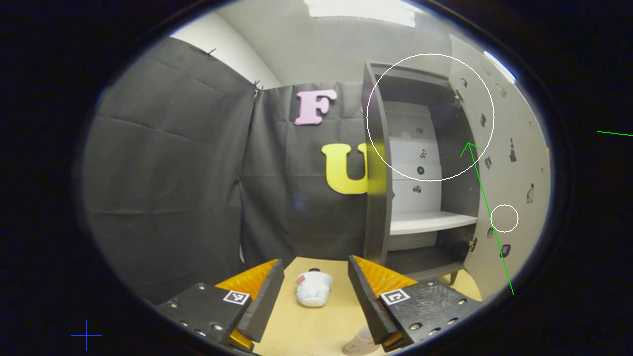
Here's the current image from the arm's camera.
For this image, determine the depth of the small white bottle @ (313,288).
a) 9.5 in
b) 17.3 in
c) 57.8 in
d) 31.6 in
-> b
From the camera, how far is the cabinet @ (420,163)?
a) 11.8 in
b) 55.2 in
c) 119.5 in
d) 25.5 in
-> d
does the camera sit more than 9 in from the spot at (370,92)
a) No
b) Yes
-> b
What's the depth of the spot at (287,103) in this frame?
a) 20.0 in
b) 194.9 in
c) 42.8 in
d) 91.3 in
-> c
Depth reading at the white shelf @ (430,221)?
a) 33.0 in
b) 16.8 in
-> b
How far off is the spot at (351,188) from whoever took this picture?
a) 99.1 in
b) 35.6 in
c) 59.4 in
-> b
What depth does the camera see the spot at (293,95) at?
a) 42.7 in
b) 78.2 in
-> a
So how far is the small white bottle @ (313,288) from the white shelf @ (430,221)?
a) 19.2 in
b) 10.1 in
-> a
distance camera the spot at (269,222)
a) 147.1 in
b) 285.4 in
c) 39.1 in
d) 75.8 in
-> c
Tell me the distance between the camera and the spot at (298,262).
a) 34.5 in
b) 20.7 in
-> a
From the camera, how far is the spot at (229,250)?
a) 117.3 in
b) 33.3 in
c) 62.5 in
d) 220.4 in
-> b
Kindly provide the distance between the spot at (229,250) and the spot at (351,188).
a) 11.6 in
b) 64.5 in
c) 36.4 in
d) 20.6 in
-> c
